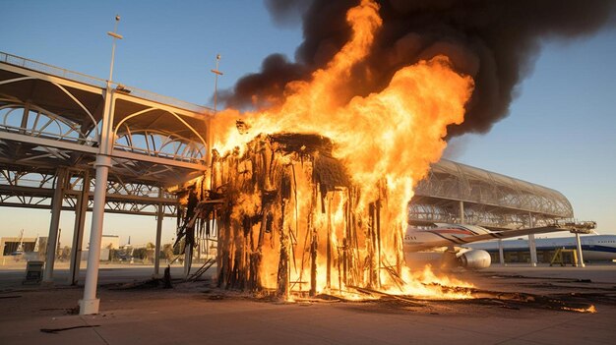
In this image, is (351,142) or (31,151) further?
(31,151)

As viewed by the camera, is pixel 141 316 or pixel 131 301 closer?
pixel 141 316

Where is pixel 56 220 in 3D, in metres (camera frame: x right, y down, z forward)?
(-17.92, 3.44, 25.95)

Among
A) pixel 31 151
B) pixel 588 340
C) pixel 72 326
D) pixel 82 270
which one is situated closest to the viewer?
pixel 588 340

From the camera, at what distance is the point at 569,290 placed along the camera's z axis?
65.0 ft

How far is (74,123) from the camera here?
69.8 ft

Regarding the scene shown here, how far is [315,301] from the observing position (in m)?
15.3

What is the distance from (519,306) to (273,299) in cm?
975

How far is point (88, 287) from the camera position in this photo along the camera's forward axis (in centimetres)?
1280

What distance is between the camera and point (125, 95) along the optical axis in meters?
15.6

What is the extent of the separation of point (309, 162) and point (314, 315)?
840 centimetres

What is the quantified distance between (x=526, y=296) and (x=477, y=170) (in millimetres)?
54752

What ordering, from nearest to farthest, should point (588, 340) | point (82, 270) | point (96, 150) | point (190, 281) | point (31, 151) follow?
point (588, 340)
point (96, 150)
point (31, 151)
point (190, 281)
point (82, 270)

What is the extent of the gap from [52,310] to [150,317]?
493cm

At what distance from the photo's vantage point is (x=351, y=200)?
63.3 feet

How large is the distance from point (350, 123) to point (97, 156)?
11646mm

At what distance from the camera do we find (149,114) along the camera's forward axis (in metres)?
20.7

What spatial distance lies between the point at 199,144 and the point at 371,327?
18222 millimetres

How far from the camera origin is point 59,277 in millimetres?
34219

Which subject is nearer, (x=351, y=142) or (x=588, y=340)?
(x=588, y=340)

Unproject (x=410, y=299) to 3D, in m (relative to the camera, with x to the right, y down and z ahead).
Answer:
(4.38, 5.41, 15.52)

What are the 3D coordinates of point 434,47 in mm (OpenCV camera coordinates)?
(5553, -5488, 15992)

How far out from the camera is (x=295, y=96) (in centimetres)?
1944
